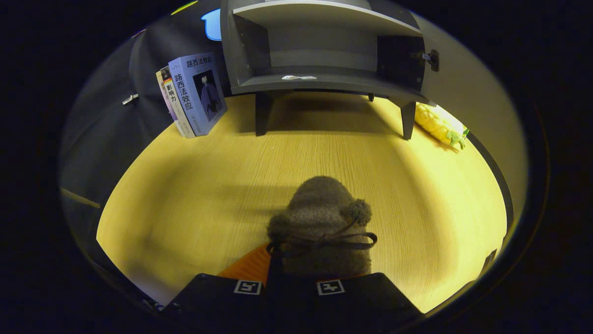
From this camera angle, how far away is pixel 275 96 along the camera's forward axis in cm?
27.9

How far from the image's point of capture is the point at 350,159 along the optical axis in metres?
0.26

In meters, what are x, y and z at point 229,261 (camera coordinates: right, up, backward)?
(-0.081, -0.128, -0.149)

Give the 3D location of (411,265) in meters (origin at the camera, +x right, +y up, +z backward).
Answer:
(0.147, -0.140, -0.124)

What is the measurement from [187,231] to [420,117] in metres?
0.58

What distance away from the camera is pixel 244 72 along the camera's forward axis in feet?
0.78

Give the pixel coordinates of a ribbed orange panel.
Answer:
[249,266]

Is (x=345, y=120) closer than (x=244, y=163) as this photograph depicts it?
No

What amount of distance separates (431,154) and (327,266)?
0.36 meters

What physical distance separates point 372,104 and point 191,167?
1.749 feet

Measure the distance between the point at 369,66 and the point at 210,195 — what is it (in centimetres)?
59.1

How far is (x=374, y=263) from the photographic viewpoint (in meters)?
0.14

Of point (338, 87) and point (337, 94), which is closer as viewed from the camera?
point (338, 87)

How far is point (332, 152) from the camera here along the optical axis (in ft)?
0.91

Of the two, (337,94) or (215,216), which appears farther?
(337,94)

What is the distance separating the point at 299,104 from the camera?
436mm

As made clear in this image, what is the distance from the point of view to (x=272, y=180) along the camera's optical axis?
0.24 m

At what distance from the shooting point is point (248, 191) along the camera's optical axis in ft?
0.74
